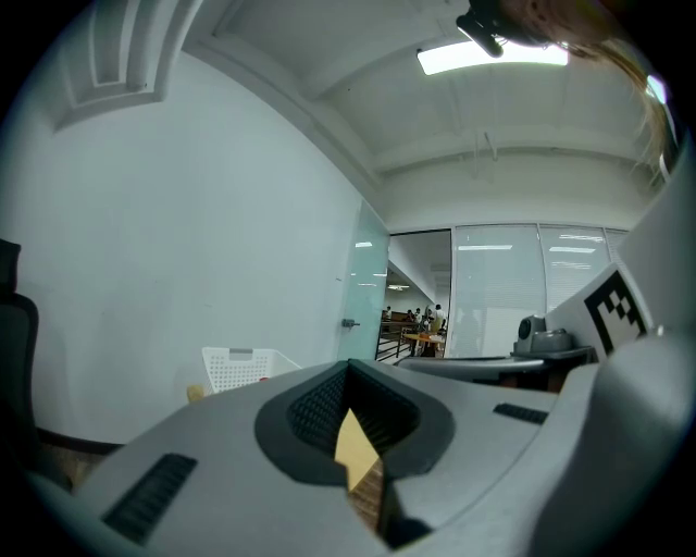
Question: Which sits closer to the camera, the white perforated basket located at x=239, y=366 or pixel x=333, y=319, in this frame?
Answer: white perforated basket located at x=239, y=366

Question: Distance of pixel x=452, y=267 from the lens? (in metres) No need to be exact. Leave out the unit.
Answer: 1.8

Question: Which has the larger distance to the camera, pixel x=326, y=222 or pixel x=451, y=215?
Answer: pixel x=451, y=215

